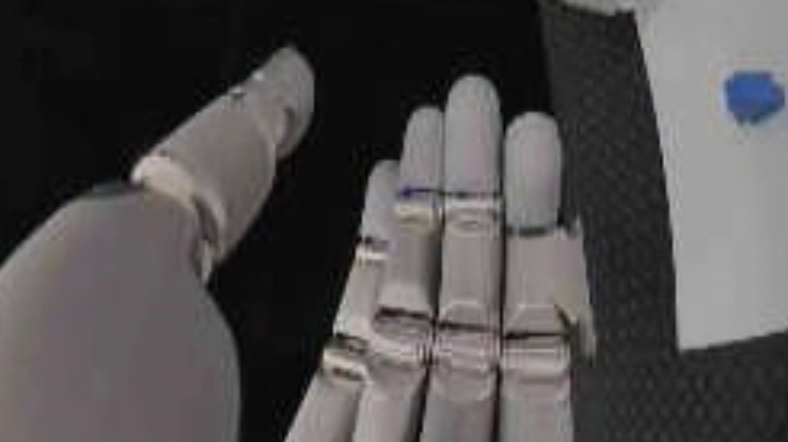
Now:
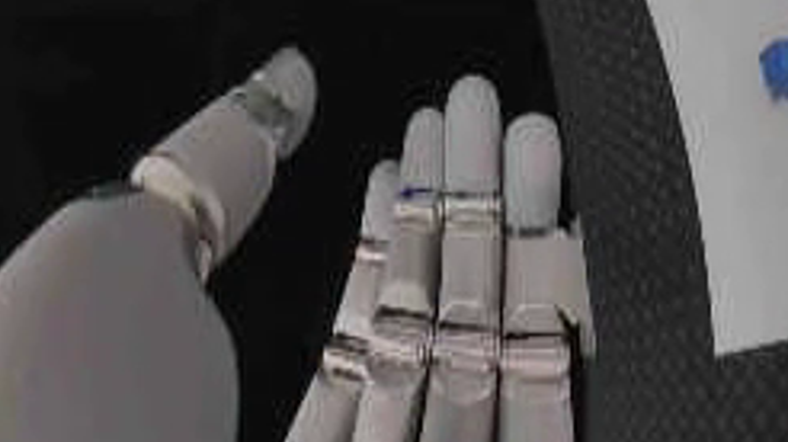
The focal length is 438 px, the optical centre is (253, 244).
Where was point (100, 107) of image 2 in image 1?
[116, 81]
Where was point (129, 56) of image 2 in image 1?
[145, 32]
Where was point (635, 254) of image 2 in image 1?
[613, 254]
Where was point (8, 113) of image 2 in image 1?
[24, 81]
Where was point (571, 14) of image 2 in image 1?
[570, 25]
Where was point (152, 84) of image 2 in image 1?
[166, 62]
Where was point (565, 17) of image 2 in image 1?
[564, 27]
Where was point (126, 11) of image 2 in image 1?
out of view
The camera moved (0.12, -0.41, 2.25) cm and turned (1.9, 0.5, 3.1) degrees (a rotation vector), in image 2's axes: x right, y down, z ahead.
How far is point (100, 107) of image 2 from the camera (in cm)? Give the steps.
In image 1: (116, 81)
Lens distortion: too large to triangulate
Depth by eye ≈ 68.2 cm
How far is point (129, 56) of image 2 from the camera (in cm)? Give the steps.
In image 1: (145, 32)
Lens distortion: too large to triangulate
Depth by eye ≈ 69.4 cm
